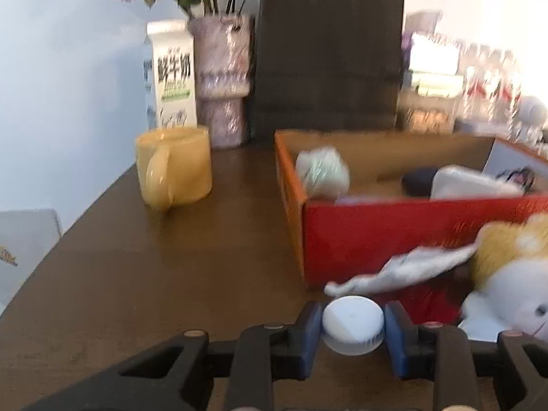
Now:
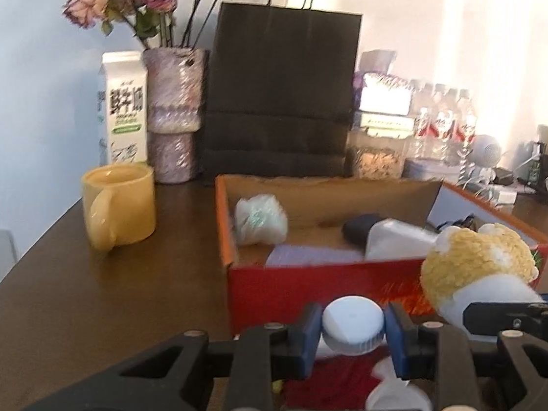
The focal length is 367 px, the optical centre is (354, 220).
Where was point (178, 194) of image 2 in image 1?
[231, 158]
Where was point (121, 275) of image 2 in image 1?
[181, 232]
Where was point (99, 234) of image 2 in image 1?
[157, 192]
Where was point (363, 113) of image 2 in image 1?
[412, 73]
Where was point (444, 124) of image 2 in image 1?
[490, 84]
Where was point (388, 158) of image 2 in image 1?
[439, 118]
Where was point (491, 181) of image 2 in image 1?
[539, 141]
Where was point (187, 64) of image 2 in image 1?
[233, 30]
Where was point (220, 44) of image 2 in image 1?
[266, 10]
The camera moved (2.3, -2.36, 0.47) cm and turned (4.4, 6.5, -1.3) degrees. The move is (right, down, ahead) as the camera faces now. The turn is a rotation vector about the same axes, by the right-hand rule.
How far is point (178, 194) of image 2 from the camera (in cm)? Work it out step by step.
In image 1: (231, 158)
Lens distortion: too large to triangulate
Depth ≈ 55.9 cm
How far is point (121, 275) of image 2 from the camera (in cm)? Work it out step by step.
In image 1: (181, 232)
Lens distortion: too large to triangulate
Depth ≈ 32.1 cm
